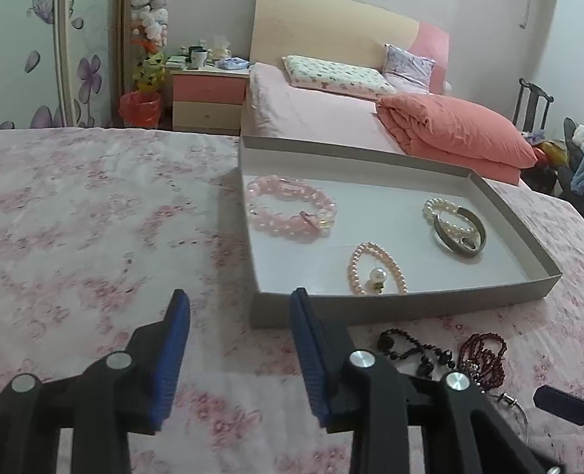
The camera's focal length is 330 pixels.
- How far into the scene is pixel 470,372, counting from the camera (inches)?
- 7.6 inches
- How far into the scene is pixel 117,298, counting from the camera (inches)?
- 7.4 inches
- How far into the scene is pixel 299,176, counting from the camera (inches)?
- 13.5 inches
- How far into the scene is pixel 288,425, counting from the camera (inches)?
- 6.1 inches
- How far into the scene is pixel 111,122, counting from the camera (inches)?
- 71.0 inches
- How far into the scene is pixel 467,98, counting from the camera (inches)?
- 93.2 inches
